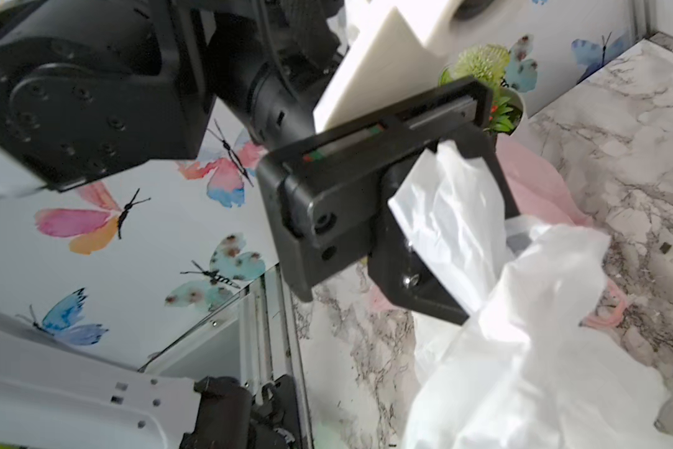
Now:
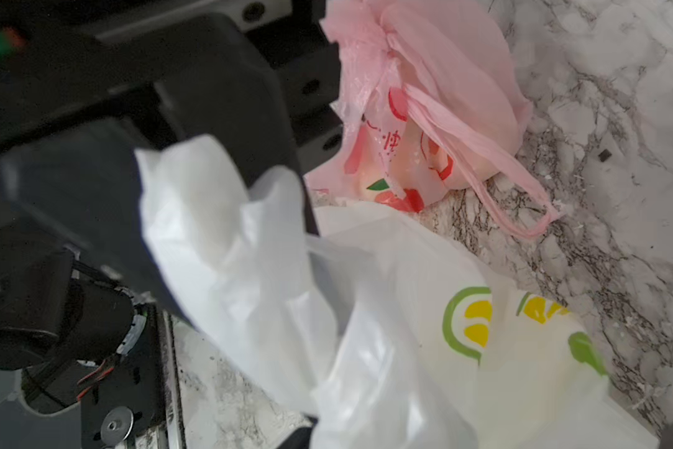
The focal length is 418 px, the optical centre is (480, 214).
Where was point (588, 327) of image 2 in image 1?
out of view
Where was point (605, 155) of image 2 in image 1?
[666, 247]
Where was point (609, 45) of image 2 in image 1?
[648, 158]
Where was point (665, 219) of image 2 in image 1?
out of view
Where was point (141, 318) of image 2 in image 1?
out of view
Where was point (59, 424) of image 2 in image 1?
out of view
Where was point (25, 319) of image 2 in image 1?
out of view
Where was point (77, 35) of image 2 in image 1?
moved
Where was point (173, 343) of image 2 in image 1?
out of view
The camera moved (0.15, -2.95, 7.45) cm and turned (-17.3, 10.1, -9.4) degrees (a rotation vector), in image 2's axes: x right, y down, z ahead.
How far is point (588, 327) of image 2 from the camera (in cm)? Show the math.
Match in image 1: out of view, so can't triangulate
Estimated depth: about 36.3 cm
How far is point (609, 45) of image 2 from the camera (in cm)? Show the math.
Match in image 1: (648, 158)
Lens distortion: small, but non-square pixels can throw off triangulation
Estimated depth: about 47.4 cm
